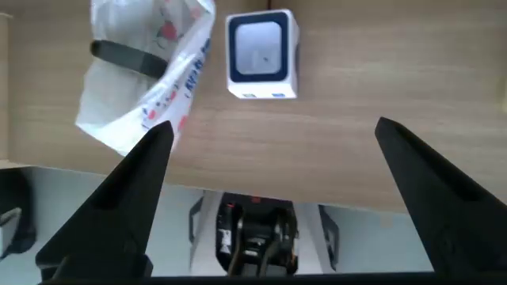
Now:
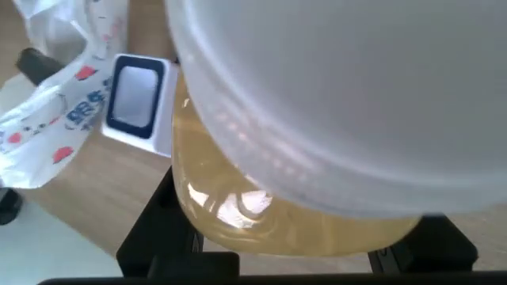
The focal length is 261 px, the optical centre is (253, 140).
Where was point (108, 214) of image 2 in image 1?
[239, 161]
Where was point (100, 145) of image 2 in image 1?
[205, 108]
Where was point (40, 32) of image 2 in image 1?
[109, 18]
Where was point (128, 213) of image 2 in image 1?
[259, 153]
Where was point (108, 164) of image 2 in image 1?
[221, 121]
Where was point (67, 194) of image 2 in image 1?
[186, 159]
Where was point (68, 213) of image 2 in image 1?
[194, 173]
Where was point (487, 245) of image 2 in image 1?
out of view
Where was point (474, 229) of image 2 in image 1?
out of view
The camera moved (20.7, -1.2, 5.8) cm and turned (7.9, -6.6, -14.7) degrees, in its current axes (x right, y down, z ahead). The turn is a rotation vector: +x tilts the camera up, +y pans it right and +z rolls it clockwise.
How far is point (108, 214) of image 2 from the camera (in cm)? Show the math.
Same point in image 1: (239, 161)
Lens distortion: small
With the camera's turn undone = (239, 161) rotated by (-7.9, 6.6, 14.7) degrees = (259, 197)
Disparity in x = 259 - 108 = 151 px
Pixels from centre = 259 - 253 = 6 px
Depth = (focal length * move right - pixels from centre * move ahead) / disparity = (261 * 20.7 - 6 * 5.8) / 151 = (5402.7 - 34.8) / 151 = 5367.9 / 151 = 35.5 cm
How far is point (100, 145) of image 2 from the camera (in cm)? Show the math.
Same point in image 1: (205, 108)
Lens distortion: small
With the camera's turn undone = (205, 108) rotated by (-7.9, 6.6, 14.7) degrees = (240, 137)
Disparity in x = 240 - 100 = 140 px
Pixels from centre = 240 - 253 = -13 px
Depth = (focal length * move right - pixels from centre * move ahead) / disparity = (261 * 20.7 - (-13) * 5.8) / 140 = (5402.7 - (-75.4)) / 140 = 5478.1 / 140 = 39.1 cm
